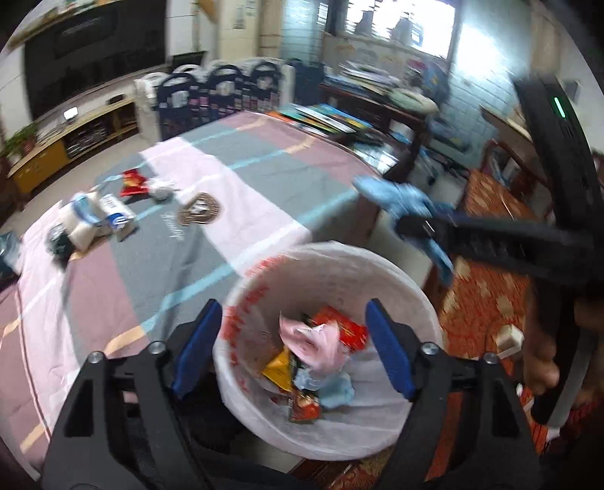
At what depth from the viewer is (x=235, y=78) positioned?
139.7 centimetres

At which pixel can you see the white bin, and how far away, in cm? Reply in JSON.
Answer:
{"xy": [332, 271], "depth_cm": 35.1}

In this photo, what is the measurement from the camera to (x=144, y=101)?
1224 millimetres

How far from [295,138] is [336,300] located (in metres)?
0.435

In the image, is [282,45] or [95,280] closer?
[95,280]

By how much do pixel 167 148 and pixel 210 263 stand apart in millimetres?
429

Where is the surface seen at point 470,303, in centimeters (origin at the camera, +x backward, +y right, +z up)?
(-38.7, 39.5, -13.5)

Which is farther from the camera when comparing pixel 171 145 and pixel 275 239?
pixel 171 145

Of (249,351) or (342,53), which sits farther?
(342,53)

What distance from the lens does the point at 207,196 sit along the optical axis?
1.287 feet

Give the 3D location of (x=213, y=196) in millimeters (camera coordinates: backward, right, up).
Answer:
(-392, -139, 82)

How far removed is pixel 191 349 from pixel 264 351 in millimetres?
251

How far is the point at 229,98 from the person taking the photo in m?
1.491

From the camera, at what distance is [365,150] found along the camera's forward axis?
1.969 feet

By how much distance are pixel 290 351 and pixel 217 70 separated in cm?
175.4

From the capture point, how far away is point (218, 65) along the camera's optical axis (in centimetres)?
189.5

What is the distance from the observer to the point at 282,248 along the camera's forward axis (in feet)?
1.069

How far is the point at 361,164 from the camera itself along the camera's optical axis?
1.697ft
